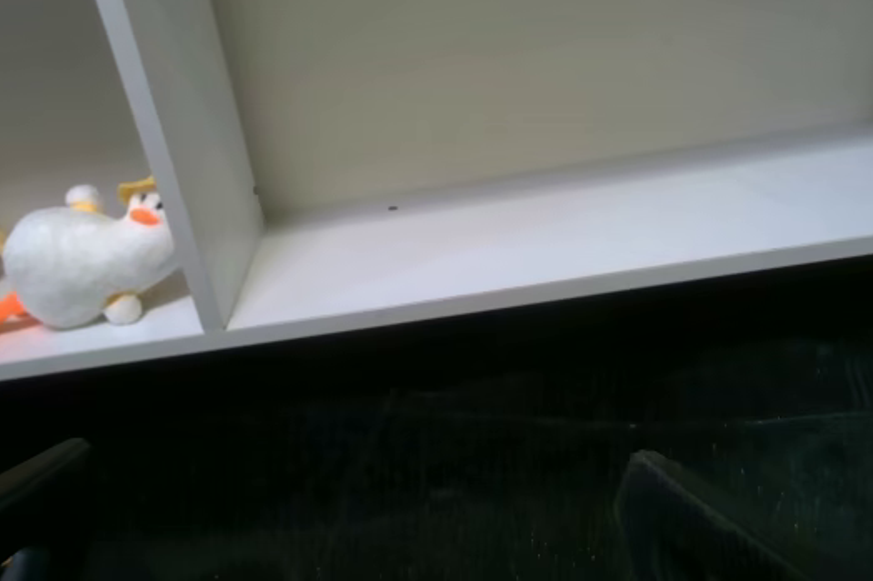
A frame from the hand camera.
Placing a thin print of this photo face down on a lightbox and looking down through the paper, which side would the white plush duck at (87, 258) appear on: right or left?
right
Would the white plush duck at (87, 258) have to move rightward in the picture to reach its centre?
yes
